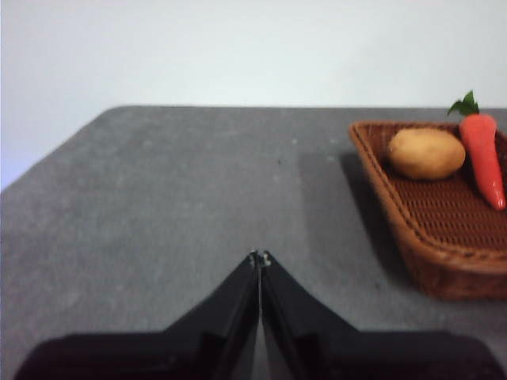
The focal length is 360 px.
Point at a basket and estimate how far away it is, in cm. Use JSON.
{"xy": [444, 214], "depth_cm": 37.1}
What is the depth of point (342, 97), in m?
0.719
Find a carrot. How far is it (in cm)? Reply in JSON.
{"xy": [483, 154], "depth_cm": 40.9}
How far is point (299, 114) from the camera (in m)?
0.693
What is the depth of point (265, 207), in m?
0.398
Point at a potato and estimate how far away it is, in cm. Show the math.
Location: (427, 153)
Opposite edges: (426, 127), (426, 179)
Apparent span = 179 - 127 = 52 px
Actual span ≈ 6.2 cm
Distance = focal length × actual span / apparent span = 360 × 6.2 / 52 = 42.9 cm
